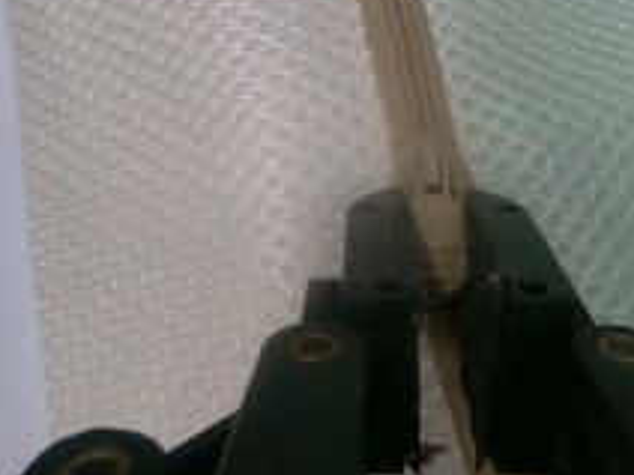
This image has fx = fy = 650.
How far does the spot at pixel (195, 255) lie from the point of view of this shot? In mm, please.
134

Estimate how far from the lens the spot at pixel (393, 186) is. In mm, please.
111

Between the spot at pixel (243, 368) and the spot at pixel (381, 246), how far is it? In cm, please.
4.7

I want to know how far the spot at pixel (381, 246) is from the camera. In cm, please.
8.6

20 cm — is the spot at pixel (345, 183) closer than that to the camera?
yes

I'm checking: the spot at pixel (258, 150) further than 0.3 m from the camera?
no

